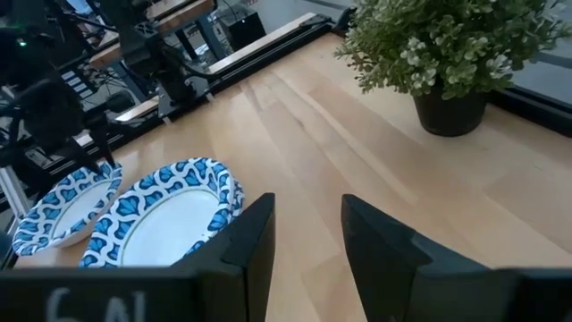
front-most of the surface at <361, 62>, the surface at <306, 150> = surface at <361, 62>
the surface at <346, 128> distance from viewpoint (inches) = 16
front-most of the surface at <525, 259>, the surface at <483, 205> = surface at <525, 259>
real distance the surface at <525, 259> to the surface at <346, 128> (inches) = 10
the surface at <231, 257> → the surface at <306, 150> length (inches) = 14
est. distance the surface at <361, 62> to the surface at <483, 205> (inches) = 7
